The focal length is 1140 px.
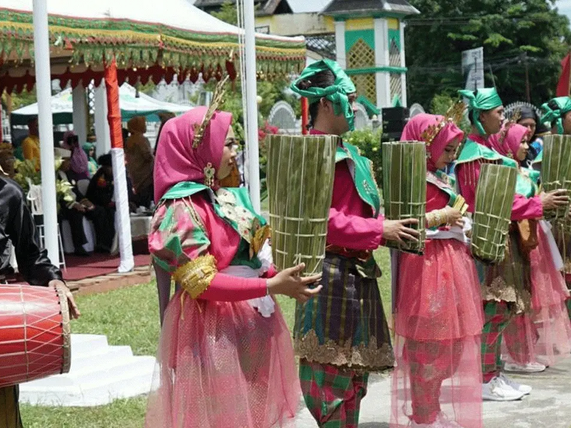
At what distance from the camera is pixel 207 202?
13.9 feet

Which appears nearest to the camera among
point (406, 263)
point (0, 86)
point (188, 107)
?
point (406, 263)

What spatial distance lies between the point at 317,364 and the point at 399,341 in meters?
0.93

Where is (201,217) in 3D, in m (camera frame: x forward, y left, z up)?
(4.18, 0.31, -0.01)

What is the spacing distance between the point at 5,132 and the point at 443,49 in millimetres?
26475

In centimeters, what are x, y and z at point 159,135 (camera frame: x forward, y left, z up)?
(437, 48, 30)

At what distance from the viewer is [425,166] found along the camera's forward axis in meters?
5.34

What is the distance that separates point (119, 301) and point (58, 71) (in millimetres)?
5804

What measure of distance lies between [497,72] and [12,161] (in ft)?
135

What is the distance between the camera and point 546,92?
51983mm

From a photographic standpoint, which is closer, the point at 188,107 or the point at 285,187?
the point at 285,187

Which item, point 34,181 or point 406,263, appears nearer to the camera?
point 406,263

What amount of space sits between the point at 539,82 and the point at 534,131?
42.8m

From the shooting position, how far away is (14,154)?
15.3 meters

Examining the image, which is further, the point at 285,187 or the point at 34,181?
the point at 34,181

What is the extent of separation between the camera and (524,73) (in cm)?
5026

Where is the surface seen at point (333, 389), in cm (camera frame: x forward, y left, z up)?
(511, -21, -79)

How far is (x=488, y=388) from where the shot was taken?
703cm

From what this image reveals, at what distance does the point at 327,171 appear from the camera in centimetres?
421

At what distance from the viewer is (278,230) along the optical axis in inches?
166

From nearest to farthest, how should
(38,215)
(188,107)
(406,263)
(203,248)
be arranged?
(203,248) → (406,263) → (38,215) → (188,107)

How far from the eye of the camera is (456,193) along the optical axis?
6.43 metres

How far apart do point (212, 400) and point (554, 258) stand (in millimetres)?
4215
